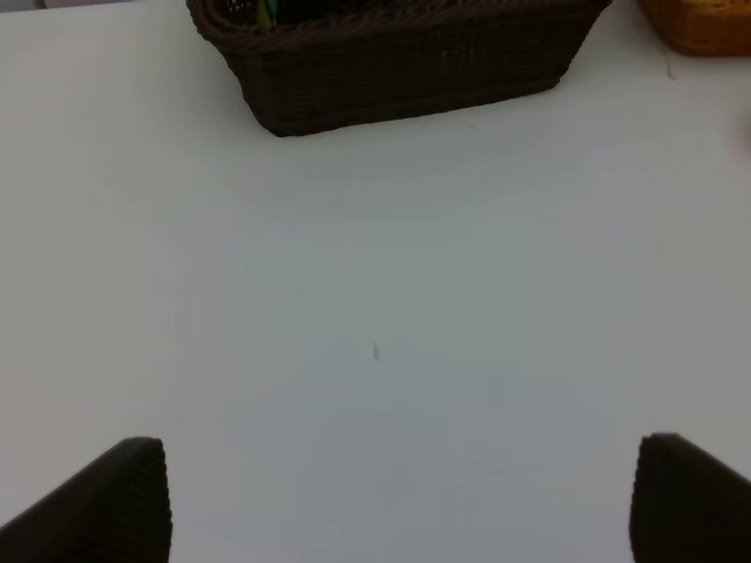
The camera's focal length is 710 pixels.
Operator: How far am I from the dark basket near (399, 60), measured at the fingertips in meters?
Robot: Approx. 0.403 metres.
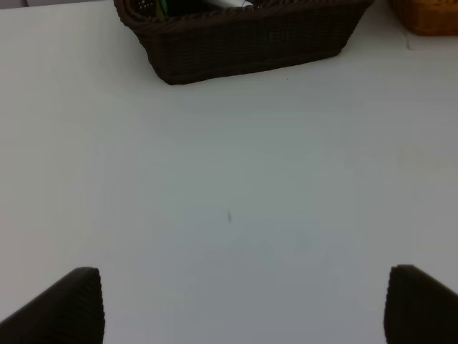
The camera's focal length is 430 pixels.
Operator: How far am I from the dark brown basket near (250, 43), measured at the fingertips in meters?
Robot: Approx. 0.410 metres.
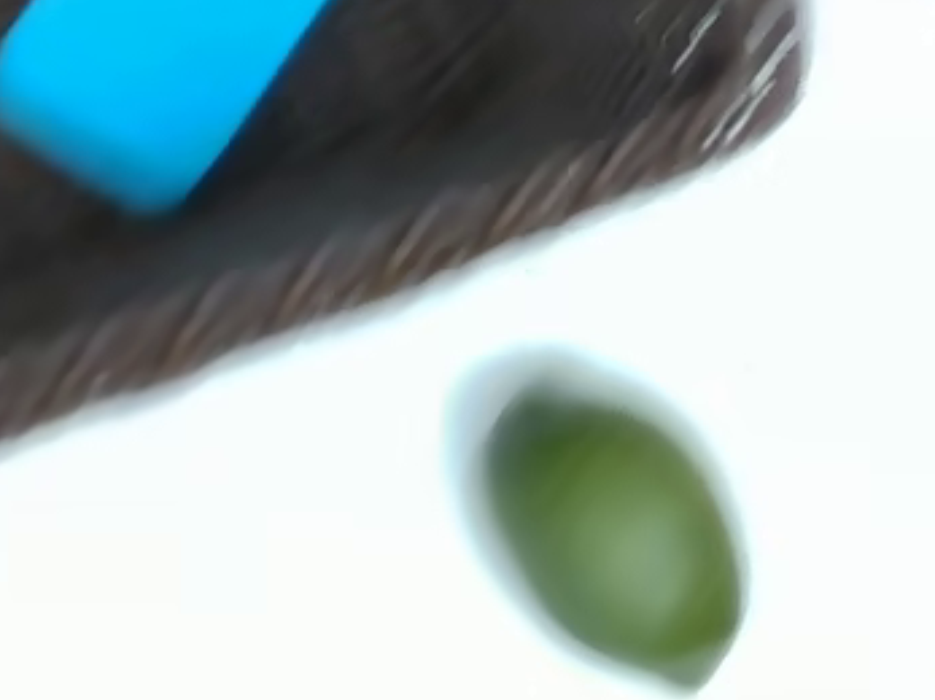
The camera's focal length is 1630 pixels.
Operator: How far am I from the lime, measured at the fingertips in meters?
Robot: Approx. 0.232 metres.
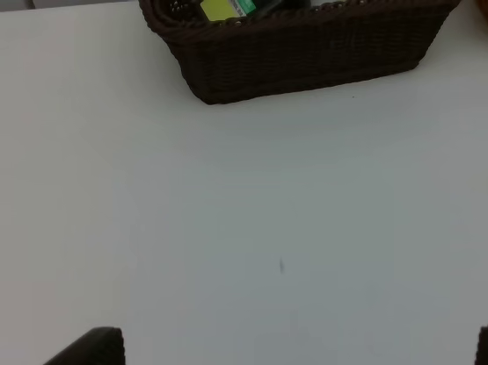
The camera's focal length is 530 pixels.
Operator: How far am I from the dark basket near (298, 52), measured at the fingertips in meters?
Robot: Approx. 0.406 metres.
